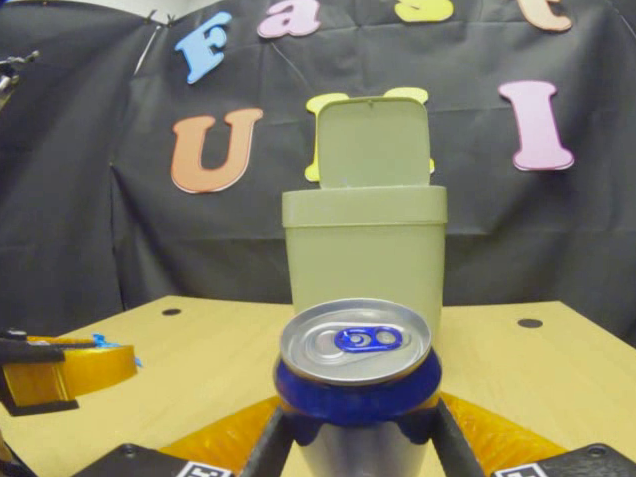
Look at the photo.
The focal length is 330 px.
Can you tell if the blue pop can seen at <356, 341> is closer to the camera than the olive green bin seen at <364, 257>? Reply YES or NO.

YES.

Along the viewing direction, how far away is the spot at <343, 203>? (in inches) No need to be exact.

14 inches.

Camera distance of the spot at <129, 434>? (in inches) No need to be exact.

11 inches.

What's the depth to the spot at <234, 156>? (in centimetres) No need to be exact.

92 centimetres.

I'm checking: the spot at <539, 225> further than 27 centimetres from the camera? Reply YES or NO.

YES.

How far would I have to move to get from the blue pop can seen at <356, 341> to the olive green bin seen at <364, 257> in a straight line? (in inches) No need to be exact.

10 inches.

